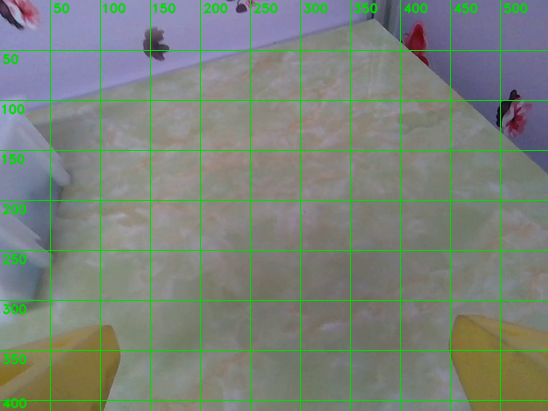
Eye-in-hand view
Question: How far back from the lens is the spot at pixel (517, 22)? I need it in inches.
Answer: approx. 11.6 inches

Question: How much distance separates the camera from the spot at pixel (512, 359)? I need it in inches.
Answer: approx. 2.7 inches

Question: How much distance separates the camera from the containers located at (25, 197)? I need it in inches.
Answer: approx. 10.4 inches

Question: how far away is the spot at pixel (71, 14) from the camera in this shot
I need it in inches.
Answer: approx. 15.1 inches

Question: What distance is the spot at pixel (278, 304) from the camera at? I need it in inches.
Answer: approx. 9.0 inches

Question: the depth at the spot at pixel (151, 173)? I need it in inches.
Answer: approx. 12.6 inches

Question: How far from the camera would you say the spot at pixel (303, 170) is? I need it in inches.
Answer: approx. 11.8 inches

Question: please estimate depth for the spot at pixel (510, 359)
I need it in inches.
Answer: approx. 2.8 inches

